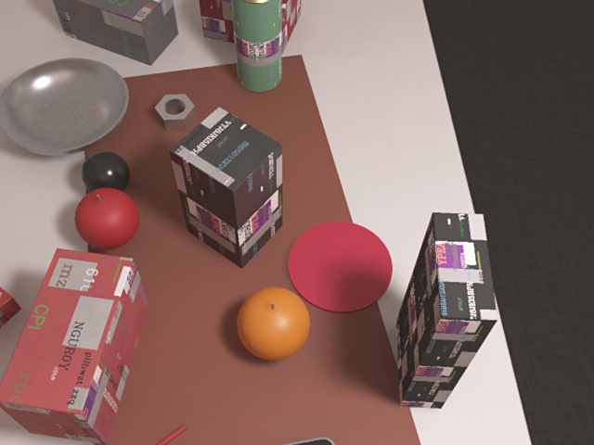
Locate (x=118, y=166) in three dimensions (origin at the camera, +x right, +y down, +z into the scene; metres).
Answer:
(-0.179, -0.056, 0.650)

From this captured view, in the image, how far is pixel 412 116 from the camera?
0.754 m

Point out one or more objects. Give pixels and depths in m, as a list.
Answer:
- nut [174,106]: 0.741 m
- box [76,348]: 0.497 m

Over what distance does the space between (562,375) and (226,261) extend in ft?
3.565

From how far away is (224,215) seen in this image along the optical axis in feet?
1.875

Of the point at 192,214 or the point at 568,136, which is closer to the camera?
the point at 192,214

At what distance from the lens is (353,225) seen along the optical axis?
0.659 m

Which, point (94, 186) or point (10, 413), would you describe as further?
point (94, 186)

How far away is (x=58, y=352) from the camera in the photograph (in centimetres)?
49.5

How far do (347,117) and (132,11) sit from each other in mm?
277

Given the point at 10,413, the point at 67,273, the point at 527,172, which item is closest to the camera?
the point at 10,413

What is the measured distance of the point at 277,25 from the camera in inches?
27.45

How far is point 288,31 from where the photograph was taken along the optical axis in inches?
31.76

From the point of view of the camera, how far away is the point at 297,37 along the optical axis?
82.7 centimetres

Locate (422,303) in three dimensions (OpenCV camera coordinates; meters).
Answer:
(0.093, 0.060, 0.477)

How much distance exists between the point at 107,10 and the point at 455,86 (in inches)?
54.83

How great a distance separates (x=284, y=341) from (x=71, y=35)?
512 mm

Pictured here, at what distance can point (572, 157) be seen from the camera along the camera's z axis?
5.898ft
